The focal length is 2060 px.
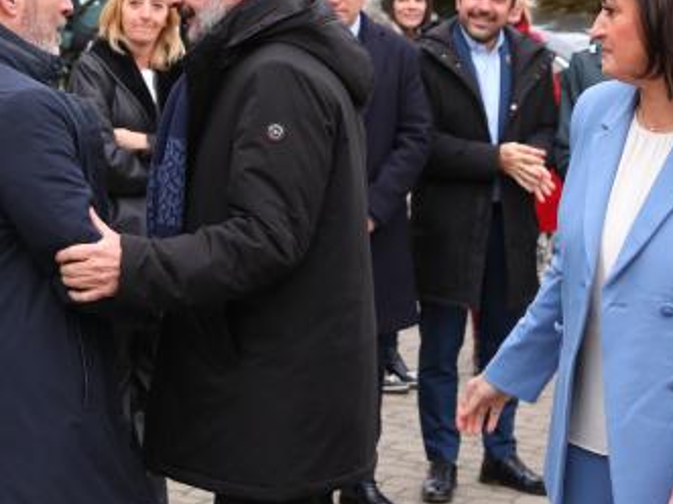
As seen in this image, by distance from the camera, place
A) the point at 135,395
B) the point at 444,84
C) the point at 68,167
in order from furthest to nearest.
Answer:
the point at 444,84 → the point at 135,395 → the point at 68,167

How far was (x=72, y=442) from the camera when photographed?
423 centimetres

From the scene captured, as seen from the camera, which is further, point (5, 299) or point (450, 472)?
point (450, 472)

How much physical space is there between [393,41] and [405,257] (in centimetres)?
80

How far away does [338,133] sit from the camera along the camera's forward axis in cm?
447

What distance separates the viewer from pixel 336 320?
4483 mm

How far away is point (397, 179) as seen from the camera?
24.7ft

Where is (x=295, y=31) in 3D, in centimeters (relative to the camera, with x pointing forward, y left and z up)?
(446, 9, 48)

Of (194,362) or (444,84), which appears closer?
(194,362)

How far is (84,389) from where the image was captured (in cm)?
427

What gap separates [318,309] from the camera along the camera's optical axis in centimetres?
446

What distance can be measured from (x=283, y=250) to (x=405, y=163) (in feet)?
11.0

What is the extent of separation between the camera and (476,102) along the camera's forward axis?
7836mm

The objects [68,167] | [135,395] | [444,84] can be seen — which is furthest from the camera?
[444,84]

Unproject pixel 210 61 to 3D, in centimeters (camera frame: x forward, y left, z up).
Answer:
(443, 27, 41)

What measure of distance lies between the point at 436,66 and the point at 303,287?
11.8 ft

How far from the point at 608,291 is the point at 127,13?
3.26 m

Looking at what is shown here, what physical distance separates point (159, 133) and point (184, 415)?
637 mm

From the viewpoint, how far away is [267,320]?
442 cm

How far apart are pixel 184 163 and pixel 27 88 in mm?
477

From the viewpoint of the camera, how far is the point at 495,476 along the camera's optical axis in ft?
26.3

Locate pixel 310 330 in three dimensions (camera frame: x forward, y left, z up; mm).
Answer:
(4444, 57, -169)
